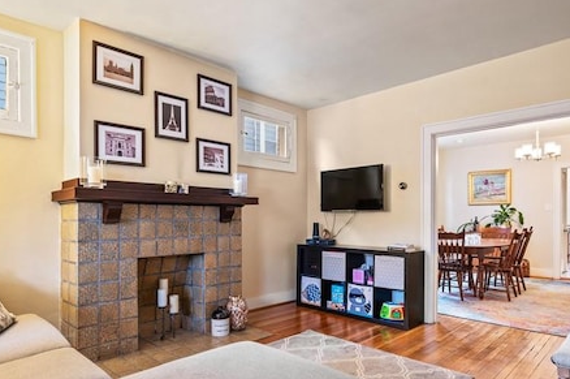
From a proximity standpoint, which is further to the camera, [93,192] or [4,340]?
[93,192]

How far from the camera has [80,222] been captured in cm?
275

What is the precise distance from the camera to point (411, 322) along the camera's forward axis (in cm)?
373

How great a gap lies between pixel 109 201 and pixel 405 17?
8.70ft

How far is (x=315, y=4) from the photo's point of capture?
275cm

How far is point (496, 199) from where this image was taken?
742 centimetres

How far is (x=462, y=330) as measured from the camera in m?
3.62

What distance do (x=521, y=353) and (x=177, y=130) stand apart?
3.54 m

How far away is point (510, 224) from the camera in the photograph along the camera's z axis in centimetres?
710

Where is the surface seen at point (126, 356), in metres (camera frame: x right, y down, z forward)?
(-1.28, 1.35, 2.86)

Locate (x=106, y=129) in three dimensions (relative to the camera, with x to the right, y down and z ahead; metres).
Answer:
(-1.45, -0.47, 3.00)

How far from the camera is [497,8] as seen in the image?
282cm

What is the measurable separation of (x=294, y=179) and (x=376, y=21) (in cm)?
242

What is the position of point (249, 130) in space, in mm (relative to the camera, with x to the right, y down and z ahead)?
(-446, -702, 4614)

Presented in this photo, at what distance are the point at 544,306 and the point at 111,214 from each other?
5.06m

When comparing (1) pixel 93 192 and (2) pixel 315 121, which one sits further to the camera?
(2) pixel 315 121

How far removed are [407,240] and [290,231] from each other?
1519 millimetres

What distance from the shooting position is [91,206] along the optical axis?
111 inches

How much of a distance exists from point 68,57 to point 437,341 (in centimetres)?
400

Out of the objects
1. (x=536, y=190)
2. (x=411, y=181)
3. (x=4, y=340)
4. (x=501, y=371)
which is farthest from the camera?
(x=536, y=190)

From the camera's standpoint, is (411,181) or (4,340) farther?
(411,181)

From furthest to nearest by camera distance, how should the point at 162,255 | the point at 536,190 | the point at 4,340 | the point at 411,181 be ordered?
the point at 536,190 > the point at 411,181 > the point at 162,255 > the point at 4,340

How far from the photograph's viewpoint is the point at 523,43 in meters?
3.35
